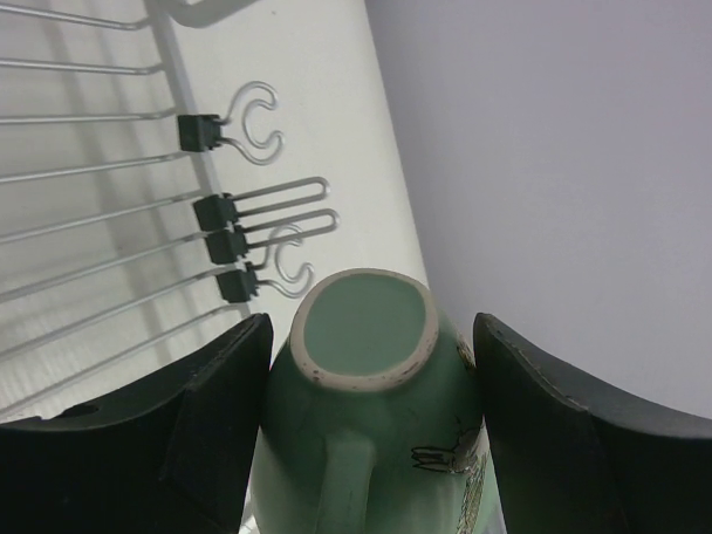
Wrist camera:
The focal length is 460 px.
[request] Need depth of the surface at <591, 45> from the camera. Measure in inches. Just the number.
[reply] 20.9
[request] How far from the camera would you say the surface at <41, 355> is, in inches? Just the number.
[reply] 9.4
[request] Looking at this photo, what's the depth of the surface at <137, 331>, in inches? Just the number.
[reply] 11.2
[request] Relative to the camera, is the surface at <182, 292> farther off than the surface at <627, 357>? Yes or no?
[reply] No
[request] Camera distance of the surface at <56, 278>, in inches? Just the number.
[reply] 9.7
[request] Tell me the distance from the viewpoint to the surface at <494, 108>. Measure in inches. Just the number.
[reply] 23.8
[request] How far off is the surface at <627, 357> from the surface at <137, 331>, in inches? Just the number.
[reply] 24.3
